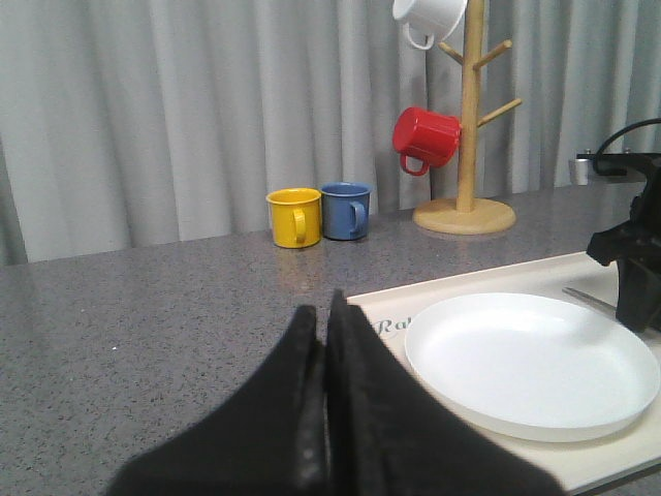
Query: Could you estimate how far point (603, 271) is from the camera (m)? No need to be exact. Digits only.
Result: 0.57
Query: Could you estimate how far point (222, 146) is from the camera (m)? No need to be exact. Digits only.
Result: 0.74
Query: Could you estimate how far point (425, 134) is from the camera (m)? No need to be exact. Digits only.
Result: 0.69
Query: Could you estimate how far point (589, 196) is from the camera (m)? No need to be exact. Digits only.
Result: 0.86
